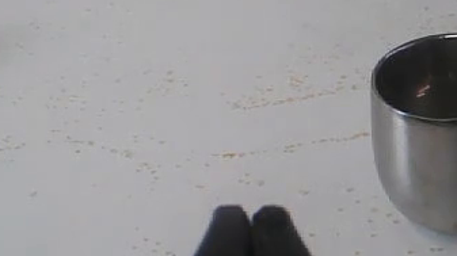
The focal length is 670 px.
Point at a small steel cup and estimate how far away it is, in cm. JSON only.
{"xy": [454, 106], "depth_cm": 32.6}
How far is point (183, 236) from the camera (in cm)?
35.2
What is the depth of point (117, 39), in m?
0.55
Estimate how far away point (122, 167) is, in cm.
41.1
